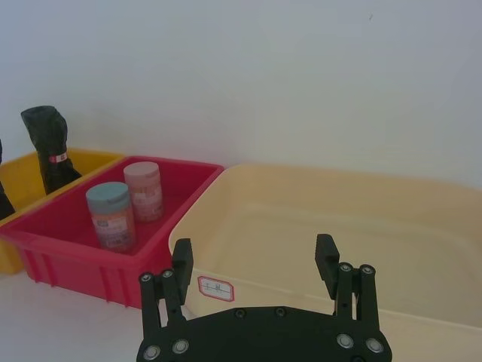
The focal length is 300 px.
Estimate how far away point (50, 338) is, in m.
0.280
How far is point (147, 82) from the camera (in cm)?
46.4
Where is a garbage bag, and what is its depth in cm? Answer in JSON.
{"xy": [46, 124], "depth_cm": 42.1}
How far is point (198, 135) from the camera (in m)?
0.478
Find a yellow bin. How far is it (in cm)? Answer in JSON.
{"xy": [20, 177], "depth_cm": 50.2}
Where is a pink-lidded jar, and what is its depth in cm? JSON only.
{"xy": [141, 175], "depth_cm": 41.3}
